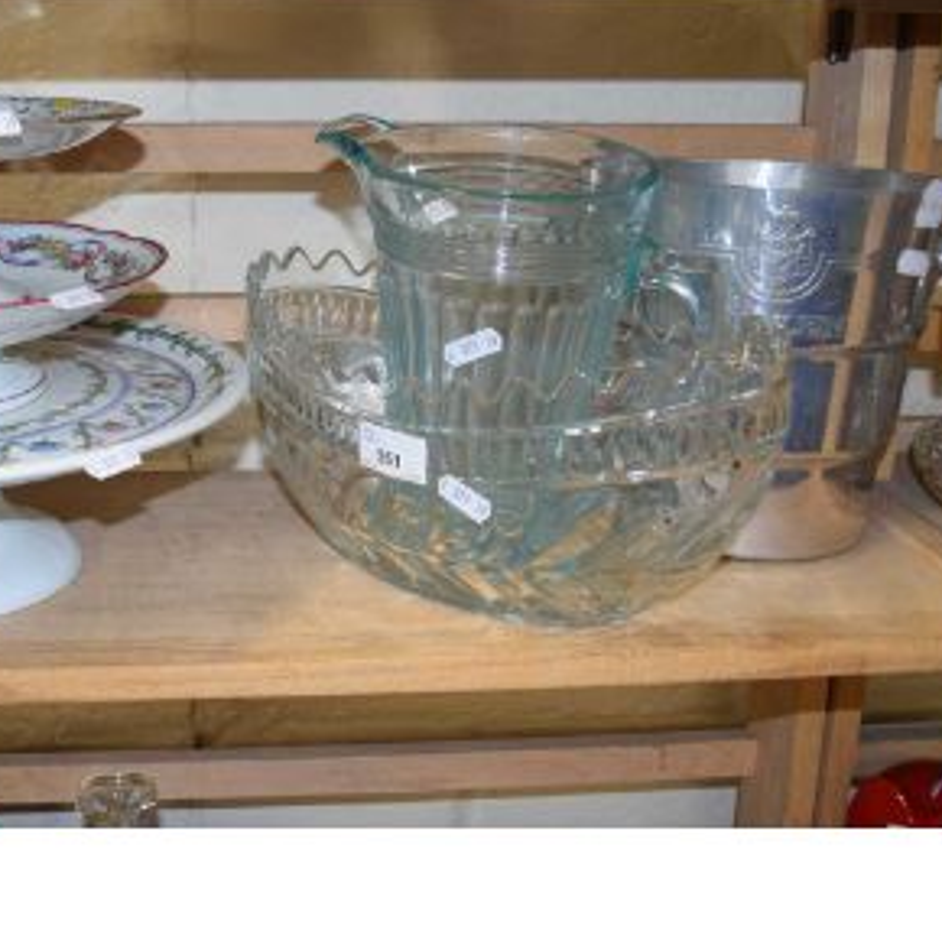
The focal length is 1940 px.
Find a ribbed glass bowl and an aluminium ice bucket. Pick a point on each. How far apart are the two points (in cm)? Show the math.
Ribbed glass bowl: pixel (514, 485), depth: about 87.4 cm
Aluminium ice bucket: pixel (826, 313), depth: about 92.2 cm
Difference across the image: about 17.2 cm
Depth difference = 92.2 - 87.4 = 4.8 cm
Total distance = sqrt(difference across the image^2 + depth difference^2) = sqrt(17.2^2 + 4.8^2) = 17.9 cm
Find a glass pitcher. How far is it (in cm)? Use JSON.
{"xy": [495, 264], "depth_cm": 89.3}
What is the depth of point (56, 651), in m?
0.875
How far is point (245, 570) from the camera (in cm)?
95.6
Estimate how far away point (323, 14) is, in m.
1.156
